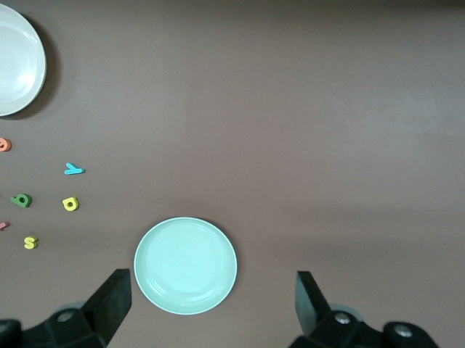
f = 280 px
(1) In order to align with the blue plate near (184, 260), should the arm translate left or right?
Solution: left
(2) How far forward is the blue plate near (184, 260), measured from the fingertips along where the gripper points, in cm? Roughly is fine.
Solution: 38 centimeters
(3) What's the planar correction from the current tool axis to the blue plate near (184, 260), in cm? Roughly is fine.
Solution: 8 centimeters to the left, 15 centimeters down
